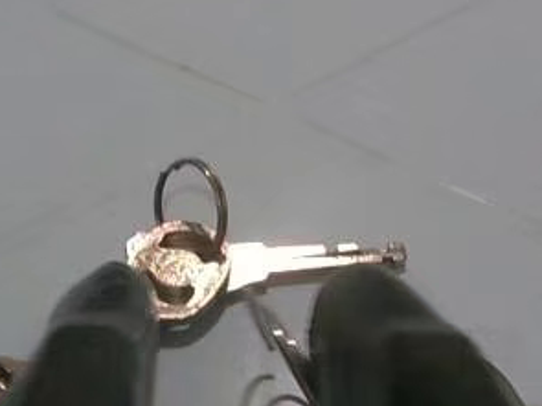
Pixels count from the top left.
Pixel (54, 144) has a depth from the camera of 7.2 in.
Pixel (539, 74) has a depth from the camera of 7.8 in.
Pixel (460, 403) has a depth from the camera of 2.8 in.
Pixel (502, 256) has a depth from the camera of 5.7 in.
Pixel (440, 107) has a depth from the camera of 7.4 in.
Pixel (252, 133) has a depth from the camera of 7.2 in.
